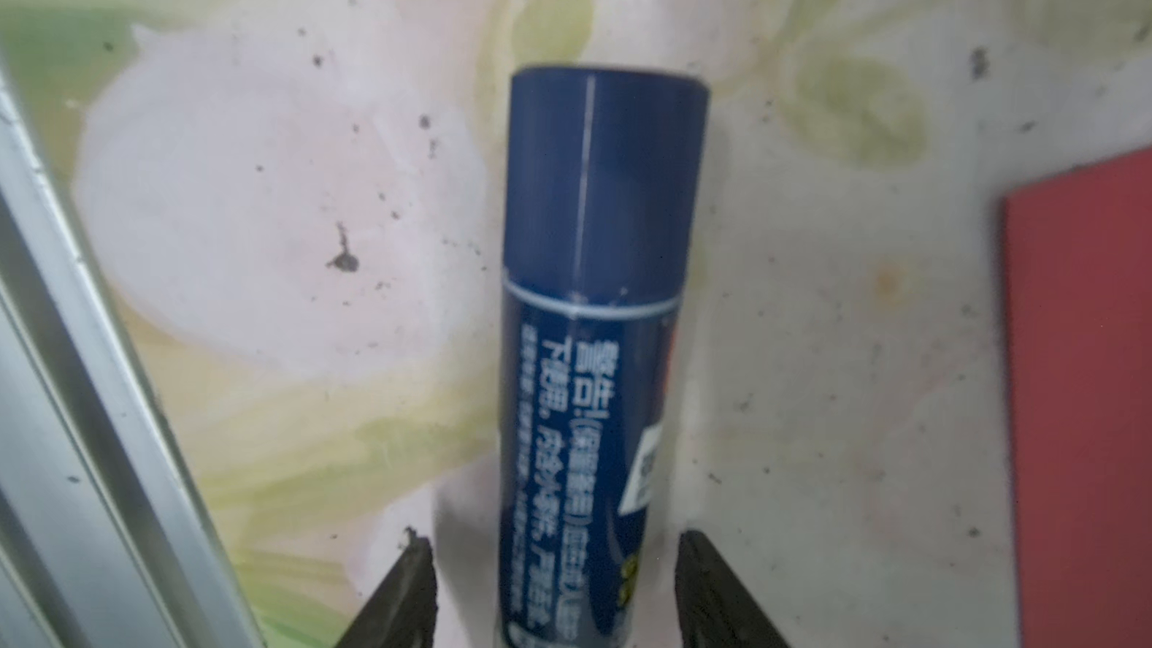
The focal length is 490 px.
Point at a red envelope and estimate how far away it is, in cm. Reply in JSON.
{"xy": [1110, 419], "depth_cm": 8.6}
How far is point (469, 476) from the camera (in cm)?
9.7
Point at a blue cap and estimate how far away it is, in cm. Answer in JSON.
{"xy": [589, 261], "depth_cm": 6.0}
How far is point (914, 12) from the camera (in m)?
0.07
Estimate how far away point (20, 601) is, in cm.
10.8
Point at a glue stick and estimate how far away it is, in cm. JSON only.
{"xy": [589, 328], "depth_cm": 6.2}
